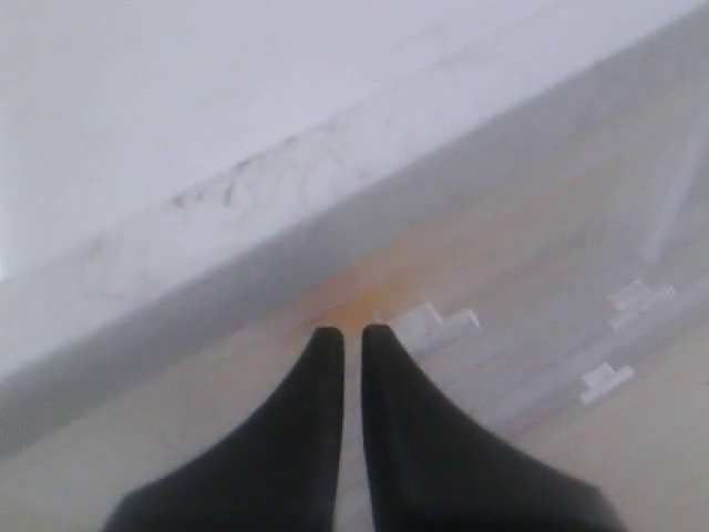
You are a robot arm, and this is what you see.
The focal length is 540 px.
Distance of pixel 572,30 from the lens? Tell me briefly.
The image puts pixel 572,30 at a depth of 11.4 centimeters.
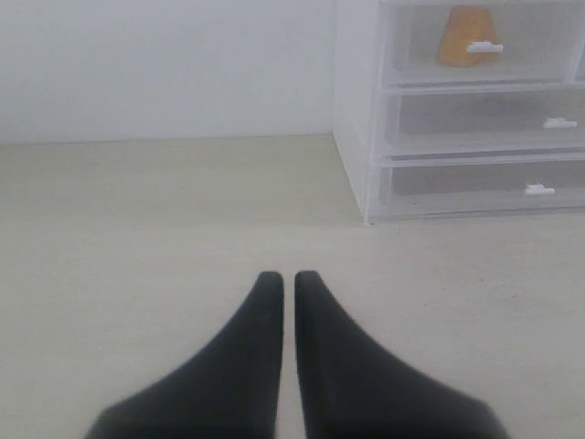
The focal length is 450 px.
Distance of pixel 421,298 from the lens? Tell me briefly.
The image puts pixel 421,298 at a depth of 38.2 centimeters.
